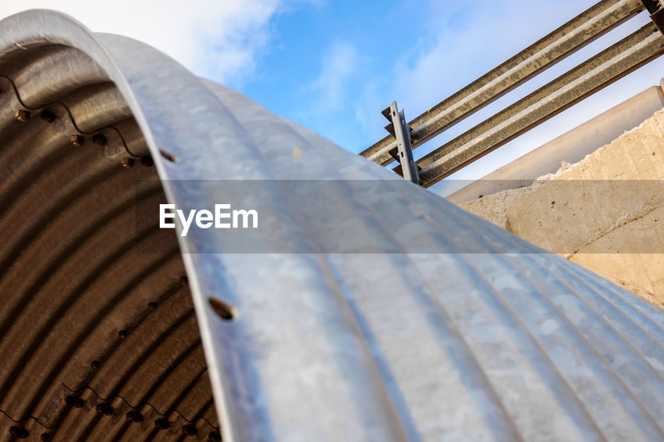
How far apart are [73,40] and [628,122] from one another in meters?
4.52

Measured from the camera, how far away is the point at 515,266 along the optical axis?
272cm

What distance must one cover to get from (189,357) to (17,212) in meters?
2.41

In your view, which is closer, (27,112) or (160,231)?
(27,112)

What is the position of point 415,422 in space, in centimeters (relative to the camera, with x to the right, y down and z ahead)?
(21, 52, 181)

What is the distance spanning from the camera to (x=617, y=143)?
5.67m

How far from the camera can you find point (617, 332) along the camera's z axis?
2656 mm

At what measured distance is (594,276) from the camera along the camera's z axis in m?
3.95

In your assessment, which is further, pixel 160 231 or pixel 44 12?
pixel 160 231

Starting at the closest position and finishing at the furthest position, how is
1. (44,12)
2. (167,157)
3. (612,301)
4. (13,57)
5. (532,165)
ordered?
(167,157), (612,301), (44,12), (13,57), (532,165)

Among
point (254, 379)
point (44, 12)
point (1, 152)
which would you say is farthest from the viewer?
point (1, 152)

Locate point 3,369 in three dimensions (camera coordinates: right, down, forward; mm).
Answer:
(-3261, 1478, 6697)

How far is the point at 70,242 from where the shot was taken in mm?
6038

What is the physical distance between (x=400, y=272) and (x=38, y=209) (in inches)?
175

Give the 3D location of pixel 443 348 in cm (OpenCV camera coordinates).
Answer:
(31, 36, 200)

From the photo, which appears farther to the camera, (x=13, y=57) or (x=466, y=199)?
(x=466, y=199)

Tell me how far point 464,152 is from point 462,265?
193 inches

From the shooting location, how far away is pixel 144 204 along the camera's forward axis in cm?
574

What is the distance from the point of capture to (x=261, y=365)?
1.72m

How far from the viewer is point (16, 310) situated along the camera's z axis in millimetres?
6463

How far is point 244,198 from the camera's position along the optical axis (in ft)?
7.51

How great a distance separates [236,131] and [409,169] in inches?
188

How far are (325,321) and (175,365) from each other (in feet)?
18.9
